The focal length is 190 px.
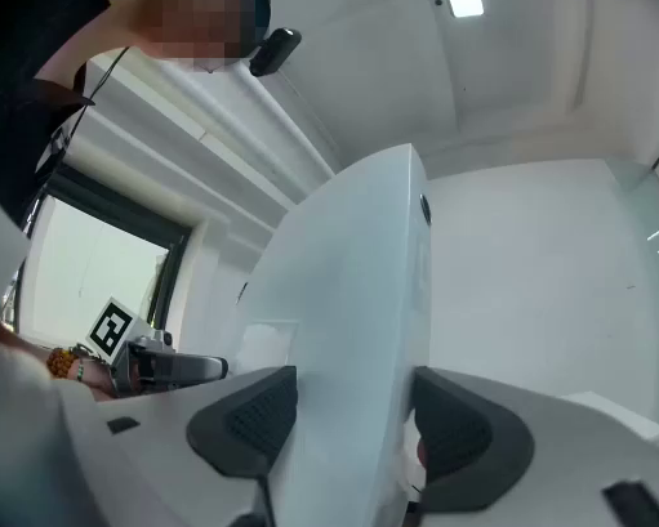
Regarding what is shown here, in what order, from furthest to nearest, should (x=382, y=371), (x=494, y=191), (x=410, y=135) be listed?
(x=410, y=135), (x=494, y=191), (x=382, y=371)

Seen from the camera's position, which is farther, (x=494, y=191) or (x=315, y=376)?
(x=494, y=191)

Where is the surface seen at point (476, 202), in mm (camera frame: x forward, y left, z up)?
(1059, -958, 417)

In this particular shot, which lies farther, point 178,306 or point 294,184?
point 294,184

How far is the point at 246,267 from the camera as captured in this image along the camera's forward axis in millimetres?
1008

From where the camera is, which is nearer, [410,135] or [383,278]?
[383,278]

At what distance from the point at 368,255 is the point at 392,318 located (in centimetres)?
3.9

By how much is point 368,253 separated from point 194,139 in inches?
39.71

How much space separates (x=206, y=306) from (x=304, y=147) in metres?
0.78

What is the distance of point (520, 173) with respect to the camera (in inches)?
36.37

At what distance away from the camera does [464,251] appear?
101.8 cm

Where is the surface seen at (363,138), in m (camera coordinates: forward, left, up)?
(1.771, -0.314, 1.265)

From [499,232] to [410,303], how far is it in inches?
51.59

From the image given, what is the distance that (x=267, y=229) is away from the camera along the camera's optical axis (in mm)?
1158

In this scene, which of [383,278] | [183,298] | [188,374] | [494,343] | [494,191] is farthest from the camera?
[494,191]

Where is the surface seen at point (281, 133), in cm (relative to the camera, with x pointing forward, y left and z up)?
(69.7, 19.6, 51.6)

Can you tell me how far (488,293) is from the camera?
2.877ft

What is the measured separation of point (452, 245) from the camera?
3.525ft

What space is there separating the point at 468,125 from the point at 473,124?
5.5 centimetres

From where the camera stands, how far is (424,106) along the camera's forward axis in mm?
1367

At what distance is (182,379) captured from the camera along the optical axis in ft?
0.50

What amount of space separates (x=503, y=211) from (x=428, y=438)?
4.682ft

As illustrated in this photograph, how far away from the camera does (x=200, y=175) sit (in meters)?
0.81
